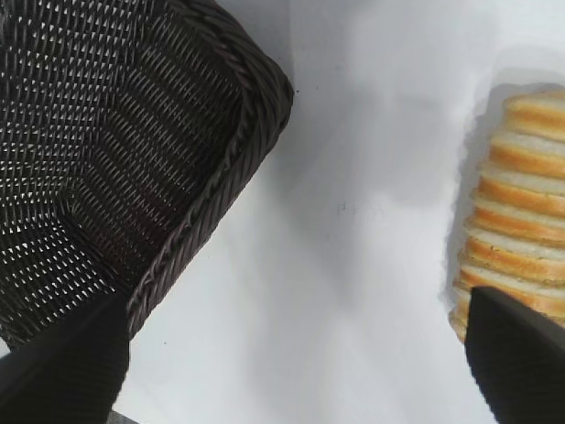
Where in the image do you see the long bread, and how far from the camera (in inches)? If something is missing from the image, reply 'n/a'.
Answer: (x=529, y=209), 10.4 inches
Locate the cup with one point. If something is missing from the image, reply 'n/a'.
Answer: n/a
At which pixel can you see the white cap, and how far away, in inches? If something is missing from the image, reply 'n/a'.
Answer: n/a
